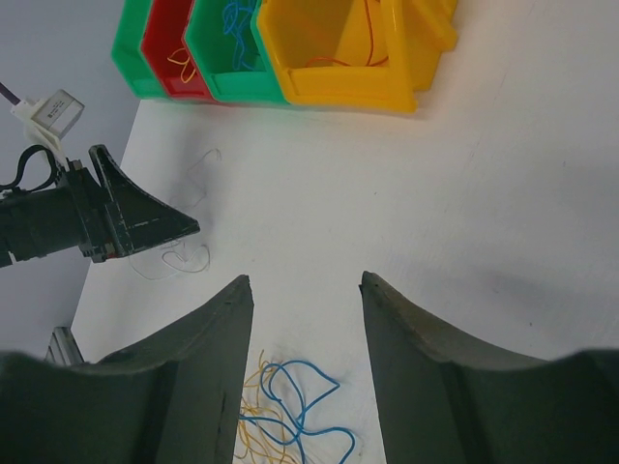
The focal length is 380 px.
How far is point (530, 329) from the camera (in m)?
0.197
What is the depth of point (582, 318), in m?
0.183
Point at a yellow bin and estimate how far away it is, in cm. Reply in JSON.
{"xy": [362, 53], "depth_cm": 30.0}
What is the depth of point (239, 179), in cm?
40.0
